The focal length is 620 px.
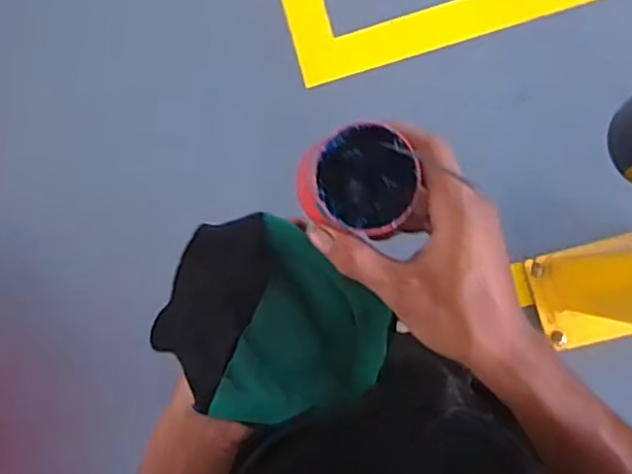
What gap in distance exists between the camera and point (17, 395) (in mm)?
1691

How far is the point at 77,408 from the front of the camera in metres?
1.715

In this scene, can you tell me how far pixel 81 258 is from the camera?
183.3cm

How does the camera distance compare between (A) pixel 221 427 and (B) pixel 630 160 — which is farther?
(B) pixel 630 160

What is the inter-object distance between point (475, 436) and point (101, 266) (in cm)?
148.0

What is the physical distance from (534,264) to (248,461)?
112.4 centimetres

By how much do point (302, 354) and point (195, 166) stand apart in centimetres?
168.1

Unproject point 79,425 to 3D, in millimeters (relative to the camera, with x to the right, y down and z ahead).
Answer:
(-659, 526, 1701)

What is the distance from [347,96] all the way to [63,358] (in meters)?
1.102

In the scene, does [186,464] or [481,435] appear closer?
[186,464]

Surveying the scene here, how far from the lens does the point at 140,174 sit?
1978mm

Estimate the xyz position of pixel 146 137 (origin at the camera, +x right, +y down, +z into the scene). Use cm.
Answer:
(-56.3, -33.2, 204.4)

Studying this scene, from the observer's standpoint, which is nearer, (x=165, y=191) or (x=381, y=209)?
(x=381, y=209)

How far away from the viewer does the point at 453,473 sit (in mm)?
600

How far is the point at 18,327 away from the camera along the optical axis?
5.686 feet

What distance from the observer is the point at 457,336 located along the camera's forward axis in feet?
1.239

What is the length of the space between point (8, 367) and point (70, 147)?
2.282 feet

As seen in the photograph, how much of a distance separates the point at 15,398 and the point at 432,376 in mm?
1485

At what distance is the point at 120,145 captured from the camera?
2.018m

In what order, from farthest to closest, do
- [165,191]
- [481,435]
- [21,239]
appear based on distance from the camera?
[165,191]
[21,239]
[481,435]

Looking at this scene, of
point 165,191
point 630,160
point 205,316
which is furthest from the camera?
point 165,191

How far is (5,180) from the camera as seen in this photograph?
1.834 m

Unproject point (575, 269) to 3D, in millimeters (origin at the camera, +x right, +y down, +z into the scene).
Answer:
(587, 74, 1454)
